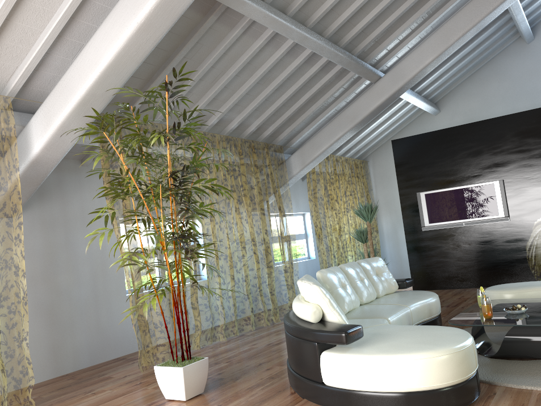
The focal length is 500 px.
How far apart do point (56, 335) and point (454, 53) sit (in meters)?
7.33

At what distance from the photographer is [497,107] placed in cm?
935

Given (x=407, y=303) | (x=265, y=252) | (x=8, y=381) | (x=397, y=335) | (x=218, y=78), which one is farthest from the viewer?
(x=265, y=252)

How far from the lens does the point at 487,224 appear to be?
7898 millimetres

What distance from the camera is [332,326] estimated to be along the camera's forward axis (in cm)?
325

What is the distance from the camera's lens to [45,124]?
4.22 m

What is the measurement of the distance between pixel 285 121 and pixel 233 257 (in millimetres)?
4104

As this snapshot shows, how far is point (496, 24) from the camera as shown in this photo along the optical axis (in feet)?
26.6

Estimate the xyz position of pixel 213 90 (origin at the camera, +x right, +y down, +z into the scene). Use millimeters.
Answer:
(-654, -1302, 5780)

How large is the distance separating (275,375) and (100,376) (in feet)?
6.10

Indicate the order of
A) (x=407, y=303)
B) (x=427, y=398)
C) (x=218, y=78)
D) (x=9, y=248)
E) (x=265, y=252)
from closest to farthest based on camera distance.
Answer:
(x=427, y=398)
(x=407, y=303)
(x=218, y=78)
(x=9, y=248)
(x=265, y=252)

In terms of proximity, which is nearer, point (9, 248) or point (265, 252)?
point (9, 248)

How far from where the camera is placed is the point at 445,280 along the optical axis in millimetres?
8250

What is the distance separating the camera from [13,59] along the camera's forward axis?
4074mm

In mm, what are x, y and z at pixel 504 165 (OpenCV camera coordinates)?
(3606, -577, 7762)

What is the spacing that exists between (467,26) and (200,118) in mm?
3653

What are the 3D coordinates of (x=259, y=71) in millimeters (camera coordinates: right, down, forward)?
(-135, -1555, 5951)

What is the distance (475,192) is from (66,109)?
6.26m

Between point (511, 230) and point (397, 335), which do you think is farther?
point (511, 230)

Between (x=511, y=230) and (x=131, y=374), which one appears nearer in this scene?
(x=131, y=374)

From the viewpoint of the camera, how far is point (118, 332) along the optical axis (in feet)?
19.2

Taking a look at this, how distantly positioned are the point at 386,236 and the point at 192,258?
723 centimetres

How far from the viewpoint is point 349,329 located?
313 centimetres
